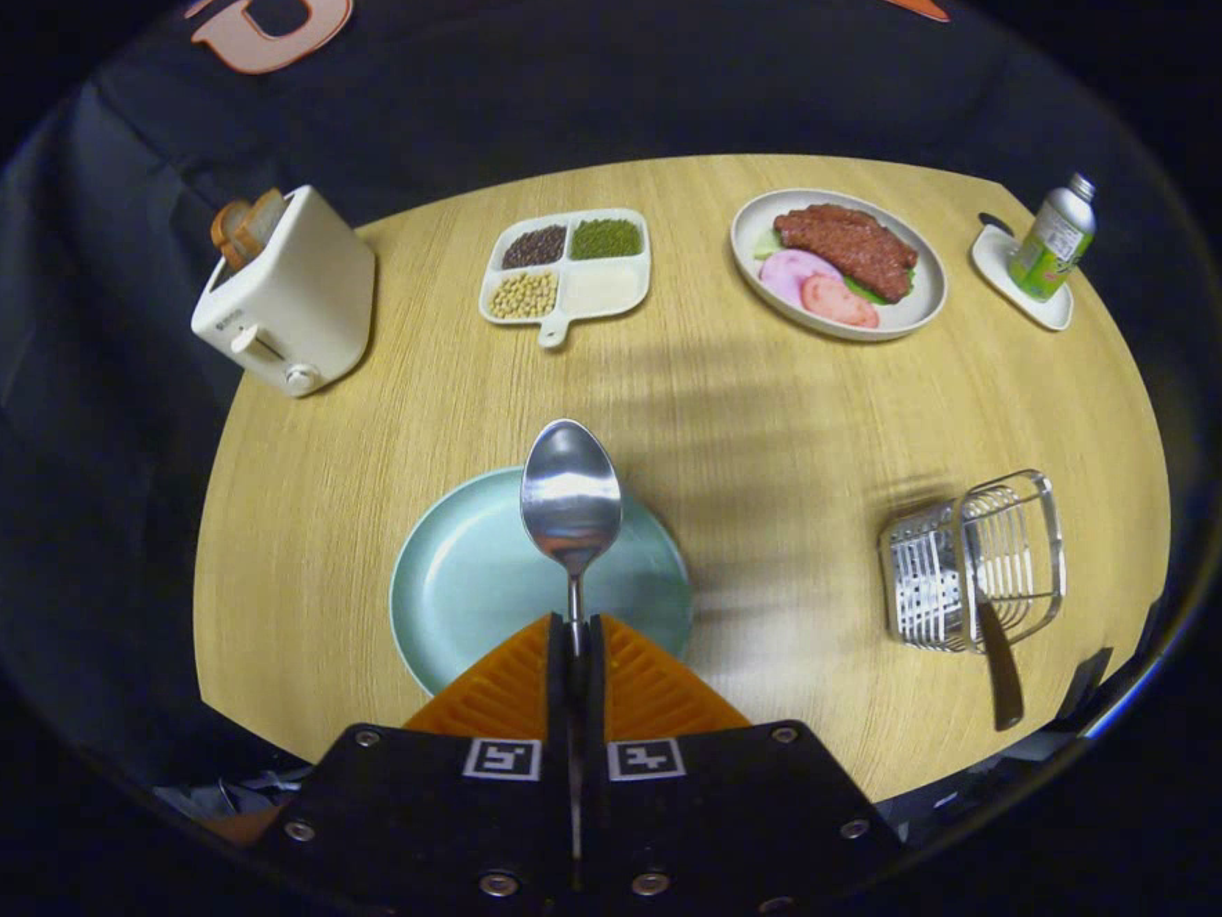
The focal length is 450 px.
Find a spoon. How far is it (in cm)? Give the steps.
Pixel: (570, 493)
Opposite edges: (538, 549), (621, 517)
Apparent size = sqrt((621 - 538)^2 + (549 - 517)^2) = 89 px
Real size ≈ 3.2 cm
Distance from the camera = focal length * real size / apparent size = 450 * 3.2 / 89 = 16.2 cm
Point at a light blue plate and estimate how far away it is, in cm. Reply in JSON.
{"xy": [477, 582], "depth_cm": 30.7}
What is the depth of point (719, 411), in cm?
32.8
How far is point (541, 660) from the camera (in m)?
0.109
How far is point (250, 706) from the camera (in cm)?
30.2
